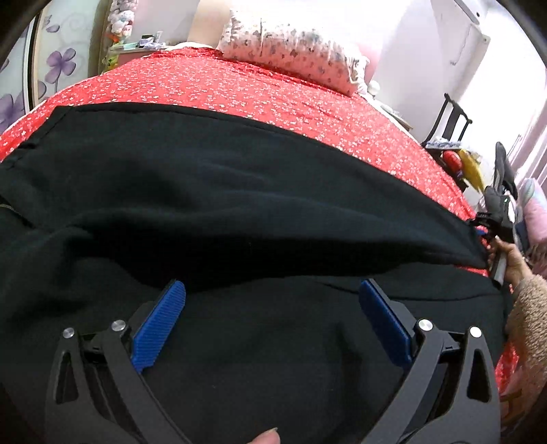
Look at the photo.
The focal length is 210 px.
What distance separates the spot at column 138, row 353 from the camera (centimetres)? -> ~5.3 centimetres
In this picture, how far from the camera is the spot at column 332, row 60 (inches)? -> ~30.1 inches
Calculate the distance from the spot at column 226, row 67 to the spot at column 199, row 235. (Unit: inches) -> ~32.1 inches
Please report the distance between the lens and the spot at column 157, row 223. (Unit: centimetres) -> ~9.8 centimetres
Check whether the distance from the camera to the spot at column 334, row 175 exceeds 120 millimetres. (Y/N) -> Y
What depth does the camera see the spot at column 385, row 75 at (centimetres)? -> ~136.6 centimetres
